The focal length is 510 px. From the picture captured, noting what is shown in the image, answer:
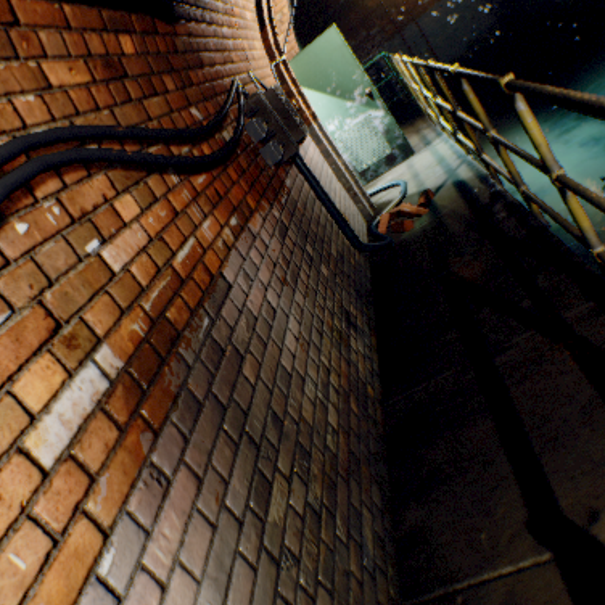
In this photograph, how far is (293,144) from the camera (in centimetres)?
391

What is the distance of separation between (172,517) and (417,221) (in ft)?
15.0

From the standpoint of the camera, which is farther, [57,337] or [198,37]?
[198,37]

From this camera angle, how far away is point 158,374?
1.46 m

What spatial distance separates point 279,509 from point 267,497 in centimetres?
6

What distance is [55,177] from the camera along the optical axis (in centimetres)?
143

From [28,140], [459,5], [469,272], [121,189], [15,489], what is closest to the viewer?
[15,489]

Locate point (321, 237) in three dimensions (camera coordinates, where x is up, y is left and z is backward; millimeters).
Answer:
(508, -137, -4028)

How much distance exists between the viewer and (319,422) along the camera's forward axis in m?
2.26

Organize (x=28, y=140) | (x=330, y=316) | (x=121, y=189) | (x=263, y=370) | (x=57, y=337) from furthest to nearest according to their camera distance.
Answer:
(x=330, y=316) → (x=263, y=370) → (x=121, y=189) → (x=28, y=140) → (x=57, y=337)

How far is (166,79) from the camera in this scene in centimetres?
254

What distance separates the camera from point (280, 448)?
1.87 meters

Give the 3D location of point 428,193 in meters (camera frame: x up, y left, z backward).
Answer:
(1.17, -1.36, -5.63)

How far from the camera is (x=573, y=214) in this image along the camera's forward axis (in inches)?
99.9

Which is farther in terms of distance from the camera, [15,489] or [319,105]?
[319,105]

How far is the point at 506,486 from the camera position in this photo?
2185mm

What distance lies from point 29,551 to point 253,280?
163cm

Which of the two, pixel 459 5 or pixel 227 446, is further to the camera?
pixel 459 5

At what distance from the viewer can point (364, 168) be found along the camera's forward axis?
7860 mm

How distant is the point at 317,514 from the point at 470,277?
241 cm

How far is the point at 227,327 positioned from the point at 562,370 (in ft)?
5.35

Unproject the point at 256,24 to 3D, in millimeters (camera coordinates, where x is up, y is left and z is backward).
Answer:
(3011, 508, -5546)

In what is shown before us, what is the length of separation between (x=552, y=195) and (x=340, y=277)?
12.2 ft
